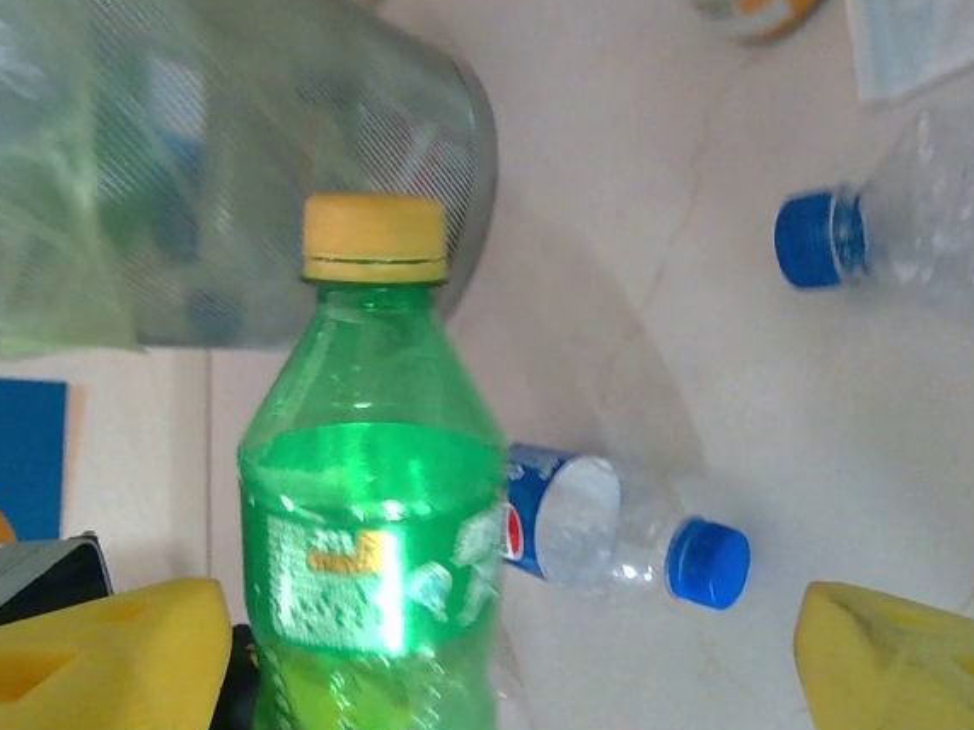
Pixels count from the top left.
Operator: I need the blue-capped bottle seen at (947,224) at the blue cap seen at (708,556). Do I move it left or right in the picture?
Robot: left
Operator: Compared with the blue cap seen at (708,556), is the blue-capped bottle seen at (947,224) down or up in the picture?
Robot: up
